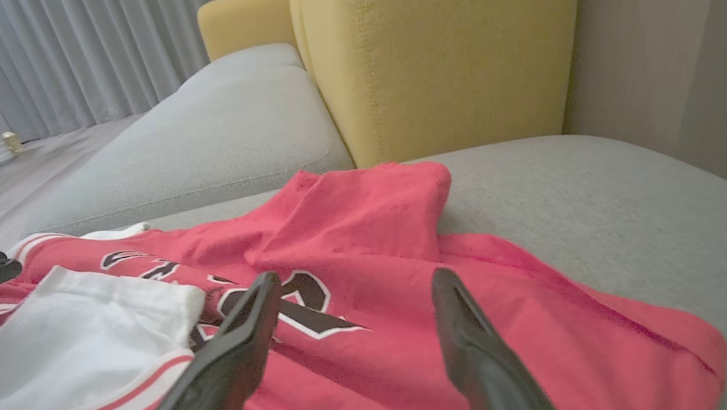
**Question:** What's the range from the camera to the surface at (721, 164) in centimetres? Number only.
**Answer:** 45.7

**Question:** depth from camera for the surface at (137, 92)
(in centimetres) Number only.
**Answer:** 342.6

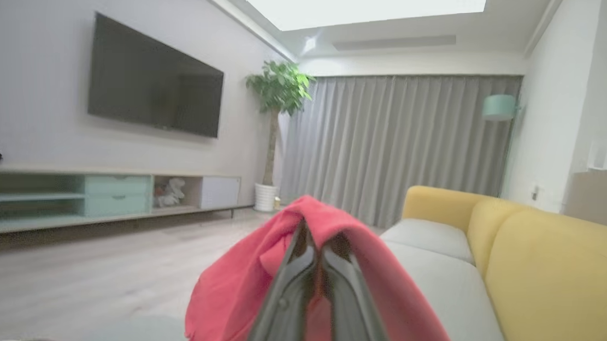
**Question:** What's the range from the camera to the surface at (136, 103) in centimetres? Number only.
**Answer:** 229.6

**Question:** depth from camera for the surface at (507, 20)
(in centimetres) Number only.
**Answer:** 260.1

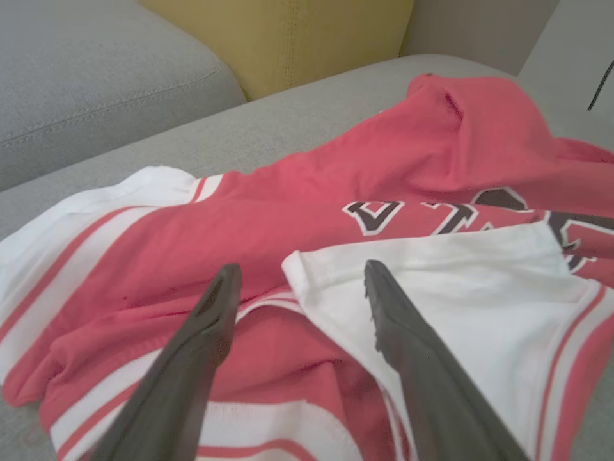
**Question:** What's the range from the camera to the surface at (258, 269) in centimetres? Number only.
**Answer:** 13.1

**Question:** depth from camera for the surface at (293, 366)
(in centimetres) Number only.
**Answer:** 11.5

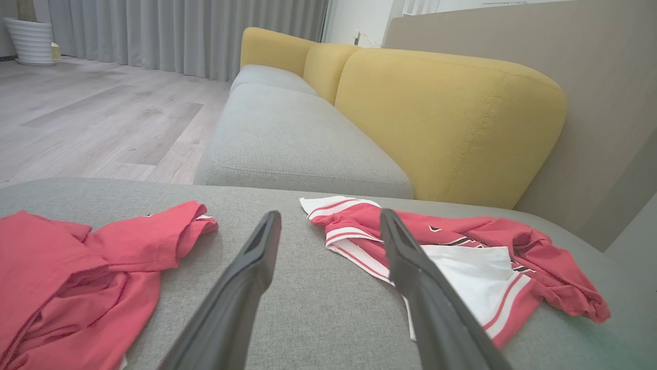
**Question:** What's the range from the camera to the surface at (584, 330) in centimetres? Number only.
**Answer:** 27.4

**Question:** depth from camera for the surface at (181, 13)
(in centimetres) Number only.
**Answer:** 280.2

